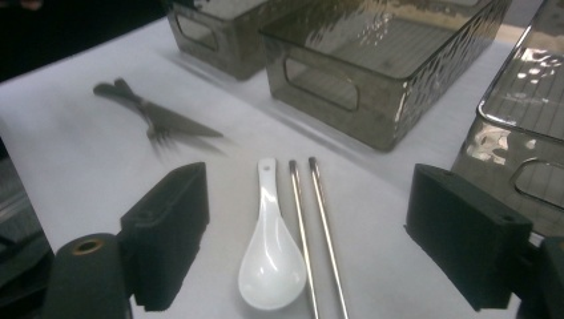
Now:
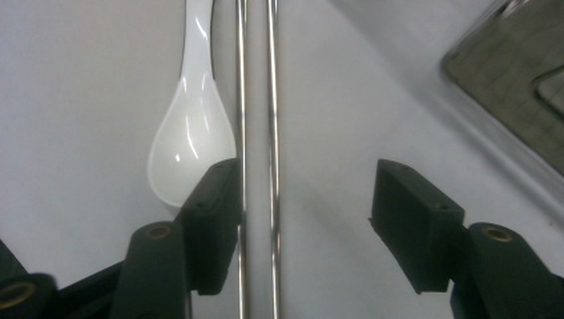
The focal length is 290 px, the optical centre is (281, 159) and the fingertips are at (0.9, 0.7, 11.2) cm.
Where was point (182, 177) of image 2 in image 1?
[267, 285]
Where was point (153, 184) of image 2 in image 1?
[243, 293]
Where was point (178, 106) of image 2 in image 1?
[258, 237]
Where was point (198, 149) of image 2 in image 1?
[276, 263]
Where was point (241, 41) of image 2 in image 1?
[298, 203]
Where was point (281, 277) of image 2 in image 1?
out of view
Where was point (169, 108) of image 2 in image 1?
[251, 238]
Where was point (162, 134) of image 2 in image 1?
[248, 256]
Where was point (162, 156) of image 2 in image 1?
[250, 270]
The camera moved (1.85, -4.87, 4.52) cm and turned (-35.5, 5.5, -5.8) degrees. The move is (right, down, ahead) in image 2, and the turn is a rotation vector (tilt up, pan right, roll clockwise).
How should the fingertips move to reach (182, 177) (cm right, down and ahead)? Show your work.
Same point in image 1: (267, 285)
Lens distortion: small
Without the rotation = (267, 285) rotated by (35.5, -5.5, 5.8) degrees = (237, 94)
Disparity in y = 94 - 177 = -83 px
Pixels from centre = 94 - 159 = -65 px
Depth = (focal length * move down - pixels from centre * move ahead) / disparity = (290 * (-4.87) - (-65) * 4.52) / (-83) = (-1412.3 - (-293.8)) / (-83) = -1118.5 / (-83) = 13.5 cm
Right of the camera = (x - centre x) * depth / focal length = (182 - 281) * 13.5 / 290 = -4.6 cm
Down from the camera = (y - centre y) * depth / focal length = (177 - 159) * 13.5 / 290 = 0.8 cm
Offset = (right, down, depth) - fingertips = (-4.6, 0.8, 13.5) - (0.9, 0.7, 11.2) = (-5.5, 0.1, 2.3) cm
Between the fingers? no
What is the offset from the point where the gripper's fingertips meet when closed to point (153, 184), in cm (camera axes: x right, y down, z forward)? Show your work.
Same point in image 1: (243, 293)
Lens distortion: small
Without the rotation = (243, 293) rotated by (35.5, -5.5, 5.8) degrees = (214, 99)
Disparity in y = 99 - 184 = -85 px
Pixels from centre = 99 - 159 = -60 px
Depth = (focal length * move down - pixels from centre * move ahead) / disparity = (290 * (-4.87) - (-60) * 4.52) / (-85) = (-1412.3 - (-271.2)) / (-85) = -1141.1 / (-85) = 13.4 cm
Right of the camera = (x - centre x) * depth / focal length = (153 - 281) * 13.4 / 290 = -5.9 cm
Down from the camera = (y - centre y) * depth / focal length = (184 - 159) * 13.4 / 290 = 1.2 cm
Offset = (right, down, depth) - fingertips = (-5.9, 1.2, 13.4) - (0.9, 0.7, 11.2) = (-6.8, 0.5, 2.2) cm
Between the fingers? no
